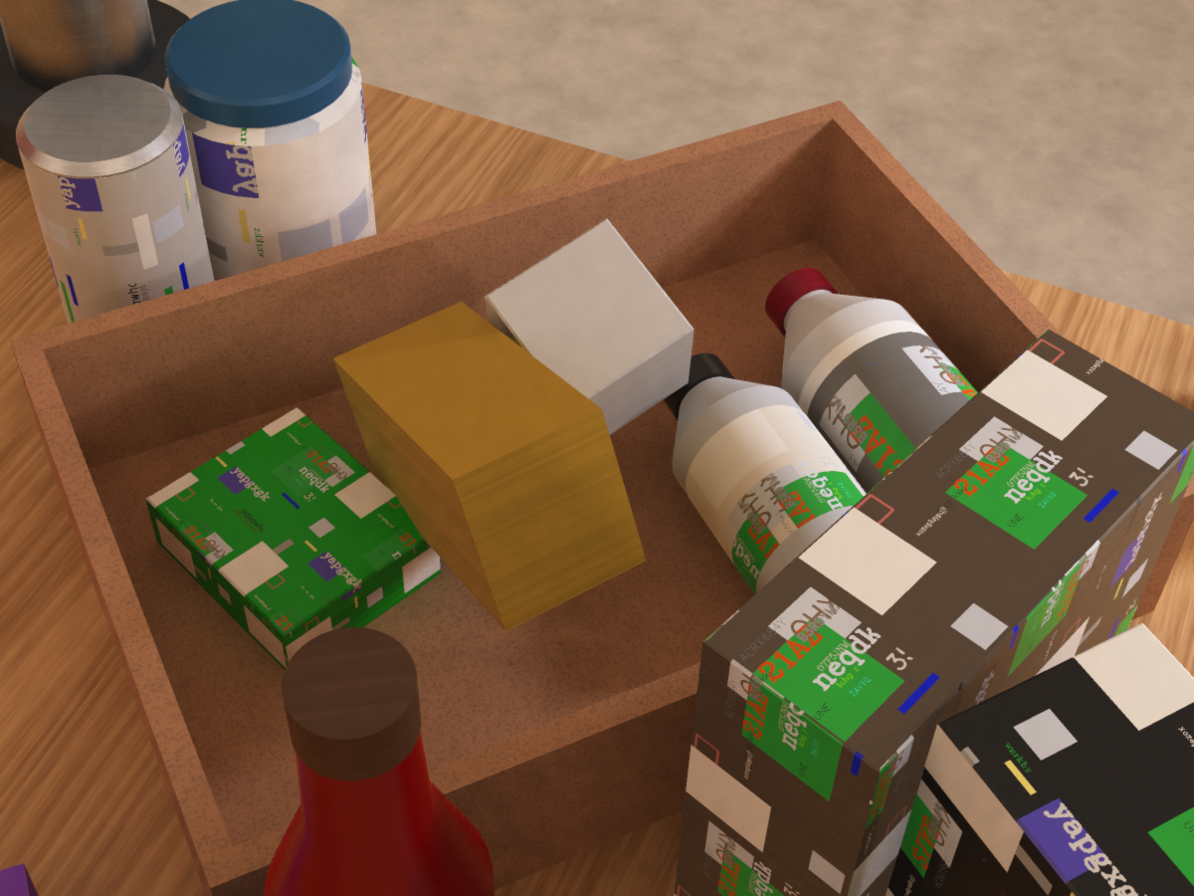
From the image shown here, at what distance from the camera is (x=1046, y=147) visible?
192.6 centimetres

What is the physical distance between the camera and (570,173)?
869mm

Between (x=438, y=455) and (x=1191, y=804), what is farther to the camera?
(x=438, y=455)

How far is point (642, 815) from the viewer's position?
613mm

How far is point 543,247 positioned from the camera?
0.76 metres

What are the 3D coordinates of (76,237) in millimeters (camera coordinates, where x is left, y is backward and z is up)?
(212, -700, 86)

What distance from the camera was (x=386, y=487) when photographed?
26.95 inches

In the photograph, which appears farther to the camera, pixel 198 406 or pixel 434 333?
pixel 198 406

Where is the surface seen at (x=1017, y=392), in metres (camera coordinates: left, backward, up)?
(-0.120, -0.493, 0.016)

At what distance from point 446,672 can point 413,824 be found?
0.25 metres

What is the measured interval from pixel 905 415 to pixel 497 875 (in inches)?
9.30

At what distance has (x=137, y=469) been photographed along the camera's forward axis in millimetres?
726

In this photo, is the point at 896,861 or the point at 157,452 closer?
the point at 896,861

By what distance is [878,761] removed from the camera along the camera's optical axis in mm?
409

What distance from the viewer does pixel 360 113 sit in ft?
2.49

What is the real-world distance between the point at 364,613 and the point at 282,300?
0.451 ft

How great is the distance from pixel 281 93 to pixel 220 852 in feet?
1.09
